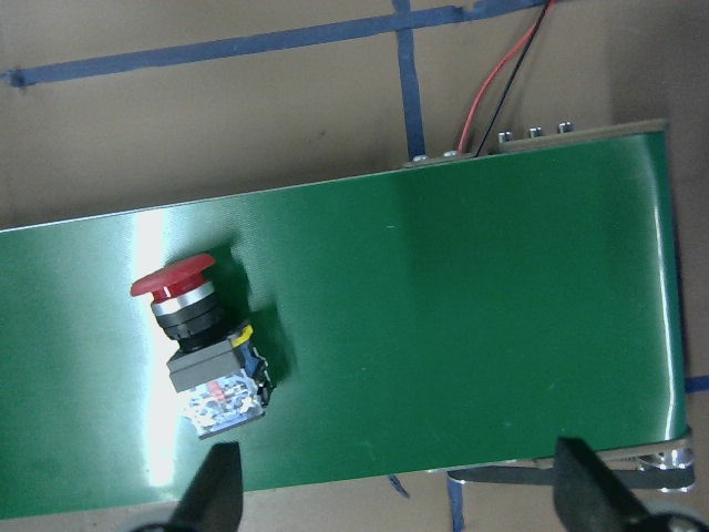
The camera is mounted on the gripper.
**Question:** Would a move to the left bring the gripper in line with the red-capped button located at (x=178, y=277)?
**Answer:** Yep.

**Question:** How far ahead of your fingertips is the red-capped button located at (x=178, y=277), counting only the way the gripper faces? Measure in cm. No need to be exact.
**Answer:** About 7 centimeters.

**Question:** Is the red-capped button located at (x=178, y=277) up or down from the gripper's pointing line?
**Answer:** Up.

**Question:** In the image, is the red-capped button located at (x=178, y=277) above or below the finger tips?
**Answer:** Above.

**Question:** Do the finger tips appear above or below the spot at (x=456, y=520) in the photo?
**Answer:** Above.

